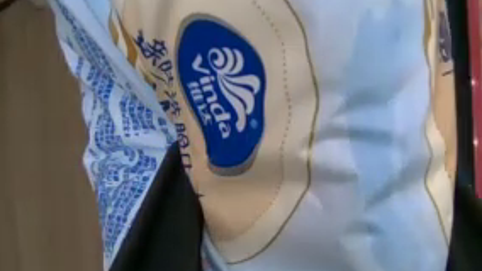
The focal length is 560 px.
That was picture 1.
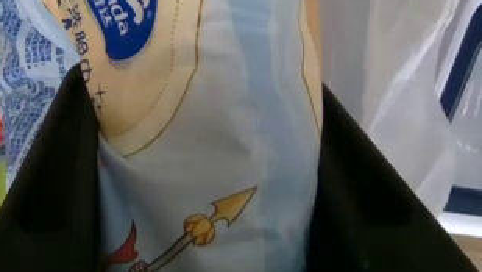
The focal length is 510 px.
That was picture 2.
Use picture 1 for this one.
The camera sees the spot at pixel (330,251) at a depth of 8.1 cm.
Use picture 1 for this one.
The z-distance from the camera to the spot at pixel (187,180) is 10.2 cm.
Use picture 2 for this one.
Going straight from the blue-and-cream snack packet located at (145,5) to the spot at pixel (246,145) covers 2.8 cm.
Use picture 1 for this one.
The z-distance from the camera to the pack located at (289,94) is 8.0 cm.
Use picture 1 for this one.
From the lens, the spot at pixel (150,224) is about 9.4 cm away.
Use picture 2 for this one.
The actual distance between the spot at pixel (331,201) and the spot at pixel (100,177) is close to 4.0 cm.
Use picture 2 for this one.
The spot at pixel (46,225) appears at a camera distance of 8.0 cm.
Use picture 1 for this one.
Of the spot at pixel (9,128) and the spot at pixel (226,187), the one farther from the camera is the spot at pixel (9,128).
